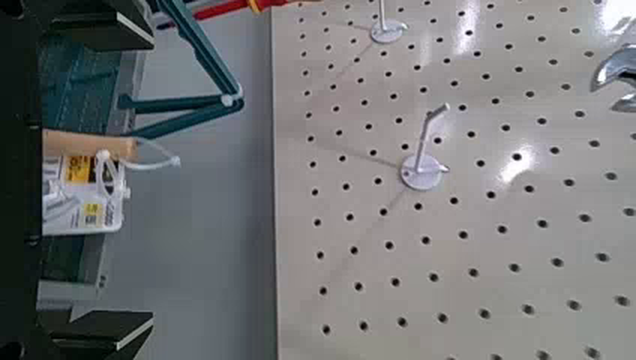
Q: how far past the spot at pixel x=546, y=206 is the spot at pixel x=503, y=95, depth-wise
Answer in mm. Return JSON.
A: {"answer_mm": 44}
Q: camera to the white package seen at x=72, y=195 distance pls
Answer in mm. Return JSON.
A: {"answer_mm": 237}
Q: I'd like the distance from the camera to the spot at pixel x=596, y=222. Answer in mm. Return JSON.
A: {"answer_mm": 235}
Q: Is the spot at pixel x=576, y=170 nearer to the point the photo was taken from than the spot at pixel x=564, y=321? Return JSON.
A: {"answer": false}
Q: What distance is the spot at pixel x=219, y=186 from the camera at, in mm? Return JSON.
A: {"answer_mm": 369}
Q: distance from camera to the spot at pixel x=543, y=191, in mm? Return JSON.
A: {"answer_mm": 251}
